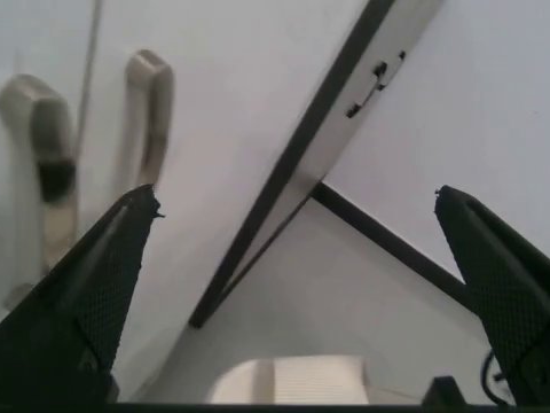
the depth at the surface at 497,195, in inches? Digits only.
38.4
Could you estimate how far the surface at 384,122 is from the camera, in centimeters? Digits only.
105.7
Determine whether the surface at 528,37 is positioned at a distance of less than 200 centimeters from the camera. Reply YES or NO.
YES
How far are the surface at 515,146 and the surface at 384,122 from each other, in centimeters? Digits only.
31.9
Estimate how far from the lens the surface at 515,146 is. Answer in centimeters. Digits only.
90.7
